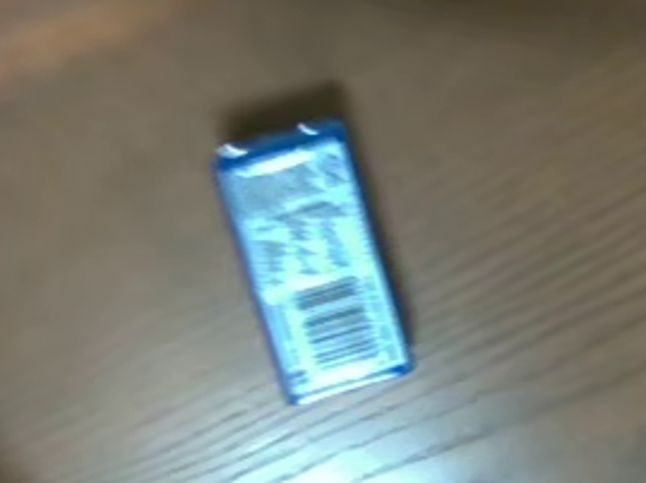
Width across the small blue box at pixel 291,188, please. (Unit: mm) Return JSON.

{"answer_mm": 37}

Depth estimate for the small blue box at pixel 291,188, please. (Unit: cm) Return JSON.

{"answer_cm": 21.7}

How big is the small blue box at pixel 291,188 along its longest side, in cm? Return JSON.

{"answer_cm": 7.5}

